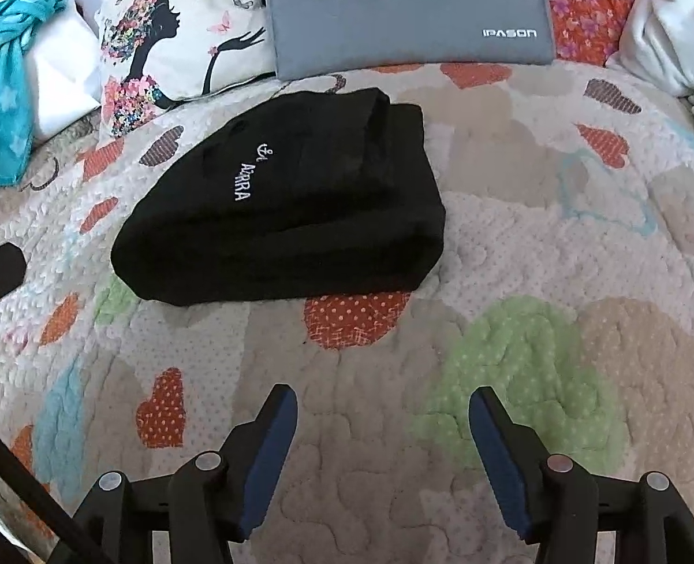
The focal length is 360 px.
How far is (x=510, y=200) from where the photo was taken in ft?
0.687

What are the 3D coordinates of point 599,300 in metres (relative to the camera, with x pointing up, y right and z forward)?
(-0.008, 0.127, 0.146)

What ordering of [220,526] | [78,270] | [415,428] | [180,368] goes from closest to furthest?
[220,526] < [415,428] < [180,368] < [78,270]

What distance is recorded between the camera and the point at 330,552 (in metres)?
0.105

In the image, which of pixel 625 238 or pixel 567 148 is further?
pixel 567 148

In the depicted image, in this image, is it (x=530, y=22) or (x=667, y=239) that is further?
(x=530, y=22)

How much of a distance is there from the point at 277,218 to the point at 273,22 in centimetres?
40.7

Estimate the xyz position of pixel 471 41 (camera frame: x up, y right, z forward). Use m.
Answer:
(0.310, 0.149, 0.357)

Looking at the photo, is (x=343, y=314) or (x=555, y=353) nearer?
(x=555, y=353)

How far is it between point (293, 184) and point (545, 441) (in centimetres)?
16.3

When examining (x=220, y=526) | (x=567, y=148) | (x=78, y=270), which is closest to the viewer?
(x=220, y=526)

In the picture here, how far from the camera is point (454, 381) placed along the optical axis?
5.58 inches

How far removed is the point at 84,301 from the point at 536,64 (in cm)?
56.9

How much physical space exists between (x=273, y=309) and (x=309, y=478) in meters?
0.092

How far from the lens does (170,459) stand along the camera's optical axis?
0.145 meters

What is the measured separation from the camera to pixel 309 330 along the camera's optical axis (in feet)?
0.575

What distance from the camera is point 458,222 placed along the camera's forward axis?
0.667ft

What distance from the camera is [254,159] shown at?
19.5 centimetres

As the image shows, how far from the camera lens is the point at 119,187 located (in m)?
0.388

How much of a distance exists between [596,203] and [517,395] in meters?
0.157

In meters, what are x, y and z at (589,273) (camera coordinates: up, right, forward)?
(0.006, 0.130, 0.159)

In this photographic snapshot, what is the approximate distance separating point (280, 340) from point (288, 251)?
1.76 inches

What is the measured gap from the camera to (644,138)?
0.772ft
